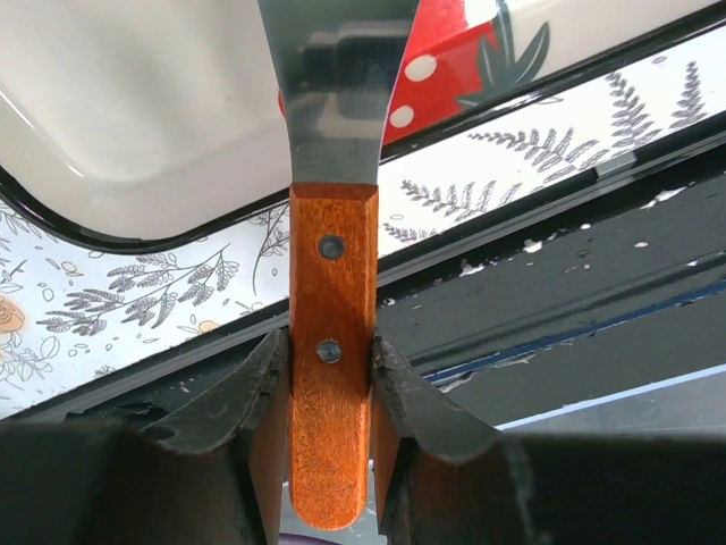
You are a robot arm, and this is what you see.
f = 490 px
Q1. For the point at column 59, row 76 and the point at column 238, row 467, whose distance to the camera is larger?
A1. the point at column 59, row 76

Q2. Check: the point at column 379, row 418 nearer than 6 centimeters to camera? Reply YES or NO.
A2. NO

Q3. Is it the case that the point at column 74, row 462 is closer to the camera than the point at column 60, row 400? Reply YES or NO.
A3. YES

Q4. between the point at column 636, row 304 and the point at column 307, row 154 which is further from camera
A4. the point at column 636, row 304

